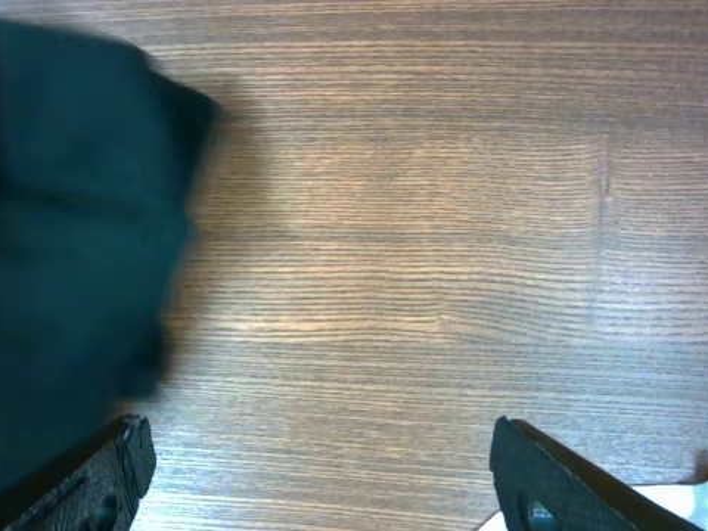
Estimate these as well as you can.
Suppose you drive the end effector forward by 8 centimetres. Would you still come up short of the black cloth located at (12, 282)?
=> yes
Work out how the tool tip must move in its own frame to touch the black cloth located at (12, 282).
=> 16.4 centimetres to the left; 4.2 centimetres down; 15.0 centimetres forward
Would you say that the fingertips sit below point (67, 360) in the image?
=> yes
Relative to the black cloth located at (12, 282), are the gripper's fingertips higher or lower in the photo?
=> lower
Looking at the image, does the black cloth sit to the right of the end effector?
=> no
